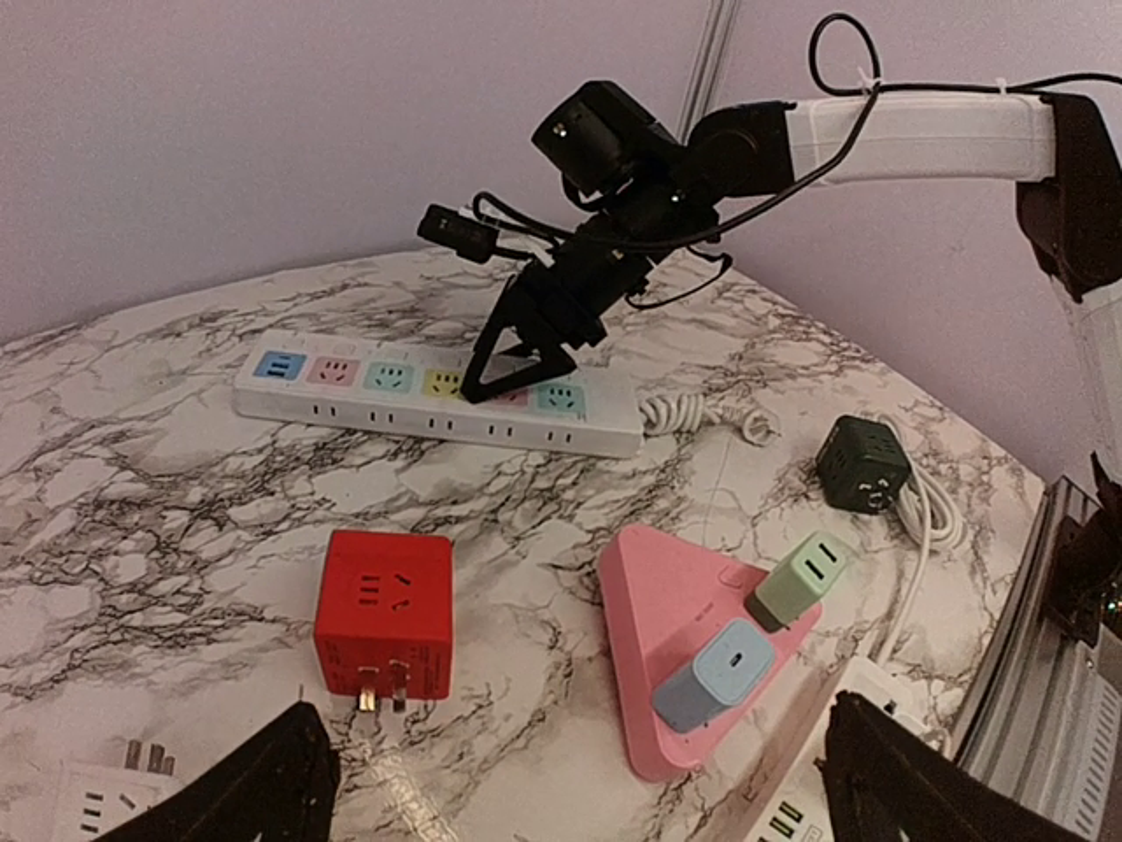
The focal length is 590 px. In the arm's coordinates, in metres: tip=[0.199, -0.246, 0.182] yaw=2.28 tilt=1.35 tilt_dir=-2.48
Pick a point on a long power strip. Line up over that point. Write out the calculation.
Long power strip: at (793, 814)
Where the gripper would land: below the picture
Error right in the picture ≈ 0.131 m
Error up in the picture ≈ 0.026 m
Picture right, in the arm's axes = (cos(yaw), sin(yaw)) = (cos(2.28), sin(2.28)) = (-0.651, 0.759)
Picture up, in the arm's axes = (-sin(yaw), cos(yaw)) = (-0.759, -0.651)
Move = error right × picture right + error up × picture up = 0.131 × (-0.651, 0.759) + 0.026 × (-0.759, -0.651) = (-0.105, 0.083) m
New position = tip + move = (0.199, -0.246) + (-0.105, 0.083) = (0.094, -0.163) m
Length of the move = √((-0.105)² + 0.083²) = 0.134 m
Lined up to begin with (within 0.02 m)? 0.134 ≥ 0.02, so no
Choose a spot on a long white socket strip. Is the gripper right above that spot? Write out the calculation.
Long white socket strip: at (309, 378)
Where the gripper would land: below the picture
Error right in the picture ≈ -0.165 m
Error up in the picture ≈ 0.300 m
Picture right, in the arm's axes = (cos(yaw), sin(yaw)) = (cos(2.28), sin(2.28)) = (-0.651, 0.759)
Picture up, in the arm's axes = (-sin(yaw), cos(yaw)) = (-0.759, -0.651)
Move = error right × picture right + error up × picture up = -0.165 × (-0.651, 0.759) + 0.300 × (-0.759, -0.651) = (-0.120, -0.321) m
New position = tip + move = (0.199, -0.246) + (-0.120, -0.321) = (0.079, -0.567) m
Length of the move = √((-0.120)² + (-0.321)²) = 0.343 m
Lined up (within 0.02 m)? 0.343 ≥ 0.02, so no
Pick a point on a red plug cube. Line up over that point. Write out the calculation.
Red plug cube: at (383, 614)
Where the gripper would land: below the picture
Error right in the picture ≈ -0.058 m
Error up in the picture ≈ 0.096 m
Picture right, in the arm's axes = (cos(yaw), sin(yaw)) = (cos(2.28), sin(2.28)) = (-0.651, 0.759)
Picture up, in the arm's axes = (-sin(yaw), cos(yaw)) = (-0.759, -0.651)
Move = error right × picture right + error up × picture up = -0.058 × (-0.651, 0.759) + 0.096 × (-0.759, -0.651) = (-0.035, -0.107) m
New position = tip + move = (0.199, -0.246) + (-0.035, -0.107) = (0.164, -0.353) m
Length of the move = √((-0.035)² + (-0.107)²) = 0.113 m
Lined up to begin with (within 0.02 m)? 0.113 ≥ 0.02, so no
